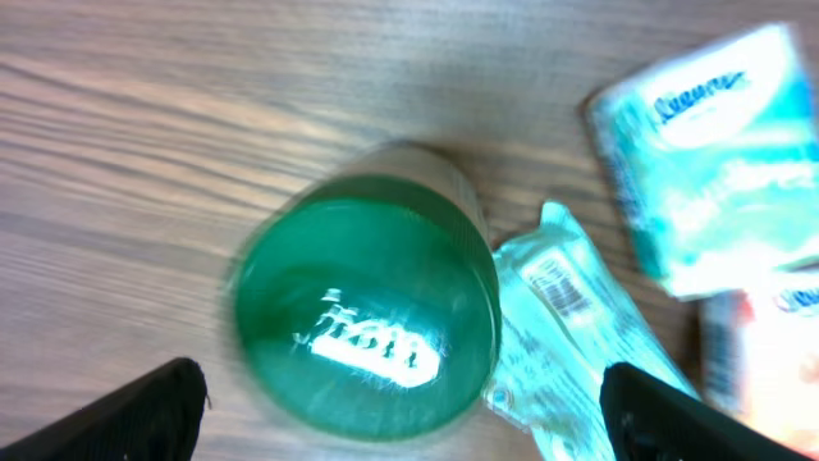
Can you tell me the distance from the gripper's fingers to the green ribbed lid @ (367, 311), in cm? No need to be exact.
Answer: Approximately 2 centimeters
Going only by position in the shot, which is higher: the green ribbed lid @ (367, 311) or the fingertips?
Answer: The green ribbed lid @ (367, 311)
